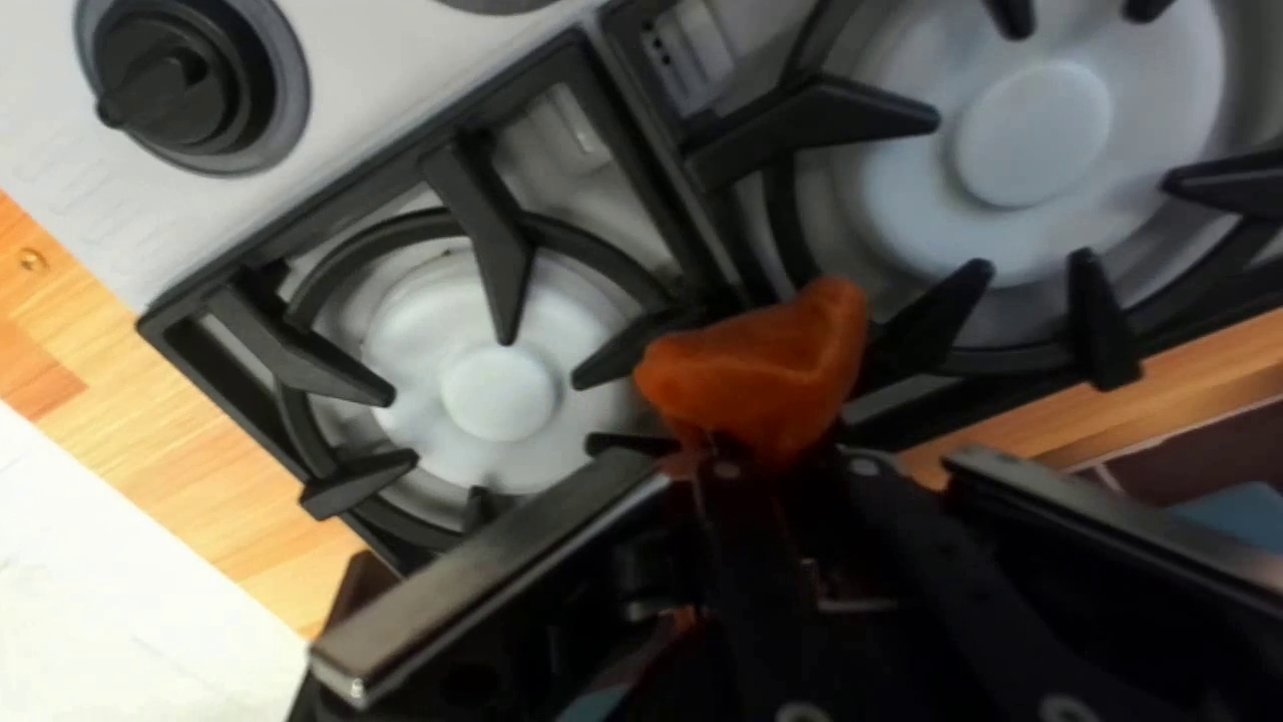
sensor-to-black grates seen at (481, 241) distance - 6 in
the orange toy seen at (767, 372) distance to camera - 5 in
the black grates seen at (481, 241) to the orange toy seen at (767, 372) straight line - 3 in
